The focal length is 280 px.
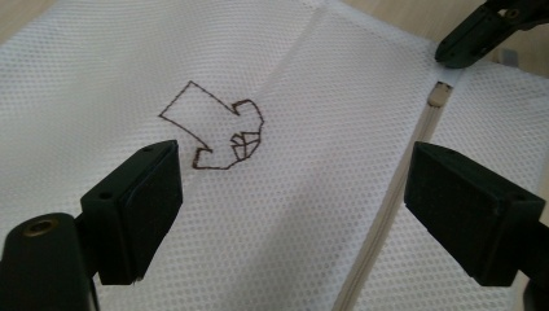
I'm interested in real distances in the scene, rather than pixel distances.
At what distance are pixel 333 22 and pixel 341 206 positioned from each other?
0.154 meters

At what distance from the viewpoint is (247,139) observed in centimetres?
19.1

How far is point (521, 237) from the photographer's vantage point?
0.067 m

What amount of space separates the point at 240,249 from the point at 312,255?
4.3 centimetres

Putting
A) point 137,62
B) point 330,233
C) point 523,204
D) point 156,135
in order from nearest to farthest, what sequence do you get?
point 523,204 < point 330,233 < point 156,135 < point 137,62

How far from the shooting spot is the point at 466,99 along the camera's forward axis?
20.8cm

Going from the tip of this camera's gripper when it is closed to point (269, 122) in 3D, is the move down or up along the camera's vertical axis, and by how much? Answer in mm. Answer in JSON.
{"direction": "up", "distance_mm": 25}

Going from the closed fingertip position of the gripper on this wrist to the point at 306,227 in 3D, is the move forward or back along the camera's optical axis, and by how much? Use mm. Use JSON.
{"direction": "forward", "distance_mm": 59}

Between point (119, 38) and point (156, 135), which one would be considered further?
point (119, 38)

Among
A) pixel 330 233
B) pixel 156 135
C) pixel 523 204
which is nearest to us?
pixel 523 204

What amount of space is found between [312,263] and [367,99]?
0.399 feet

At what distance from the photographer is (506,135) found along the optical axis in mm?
197

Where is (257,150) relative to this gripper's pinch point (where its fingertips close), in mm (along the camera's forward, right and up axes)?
(76, -22, 5)

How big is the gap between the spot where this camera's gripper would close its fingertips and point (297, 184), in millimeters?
71

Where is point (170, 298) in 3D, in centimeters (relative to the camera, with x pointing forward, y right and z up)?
(15.7, -5.9, -8.0)

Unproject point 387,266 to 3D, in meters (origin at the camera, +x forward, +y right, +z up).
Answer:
(0.163, 0.066, -0.064)

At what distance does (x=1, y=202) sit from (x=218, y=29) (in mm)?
191

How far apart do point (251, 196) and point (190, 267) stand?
0.177 feet

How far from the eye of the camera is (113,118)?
0.652 ft

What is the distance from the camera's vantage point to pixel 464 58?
0.649ft

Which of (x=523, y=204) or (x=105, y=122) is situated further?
(x=105, y=122)

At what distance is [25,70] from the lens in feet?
0.701

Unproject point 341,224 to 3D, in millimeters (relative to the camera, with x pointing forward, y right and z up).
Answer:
(172, 41, -42)

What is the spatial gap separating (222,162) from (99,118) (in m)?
0.097

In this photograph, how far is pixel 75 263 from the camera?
2.13 inches

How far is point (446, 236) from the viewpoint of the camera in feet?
0.272

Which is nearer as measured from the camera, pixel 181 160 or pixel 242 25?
pixel 181 160
